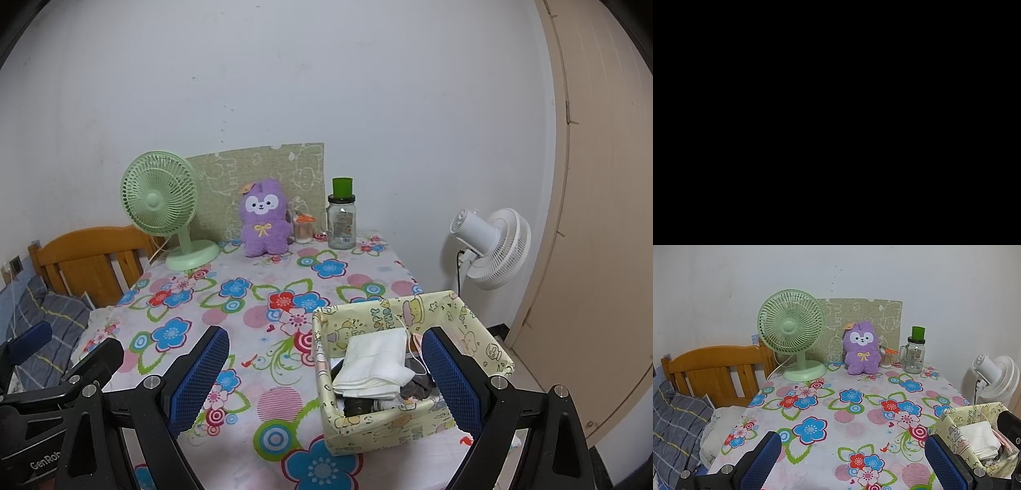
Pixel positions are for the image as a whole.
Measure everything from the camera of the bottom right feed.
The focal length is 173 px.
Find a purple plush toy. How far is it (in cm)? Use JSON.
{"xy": [862, 349], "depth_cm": 64.1}
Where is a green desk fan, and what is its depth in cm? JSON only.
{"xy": [790, 333], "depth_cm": 48.6}
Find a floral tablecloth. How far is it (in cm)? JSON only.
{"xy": [850, 412], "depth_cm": 45.6}
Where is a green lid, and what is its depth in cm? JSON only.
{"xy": [918, 333], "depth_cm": 60.5}
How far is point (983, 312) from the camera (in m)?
0.69
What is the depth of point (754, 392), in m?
0.79
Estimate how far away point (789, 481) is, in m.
0.27
